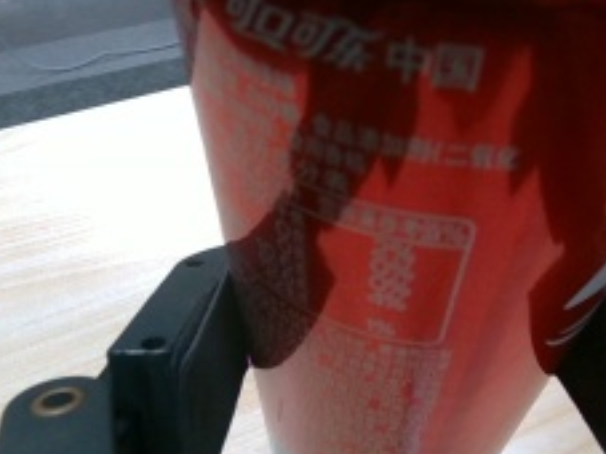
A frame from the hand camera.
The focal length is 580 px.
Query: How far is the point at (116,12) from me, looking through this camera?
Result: 161.1 centimeters
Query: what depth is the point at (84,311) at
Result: 22.1 centimeters
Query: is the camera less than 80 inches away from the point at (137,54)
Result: yes
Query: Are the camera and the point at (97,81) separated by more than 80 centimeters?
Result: yes
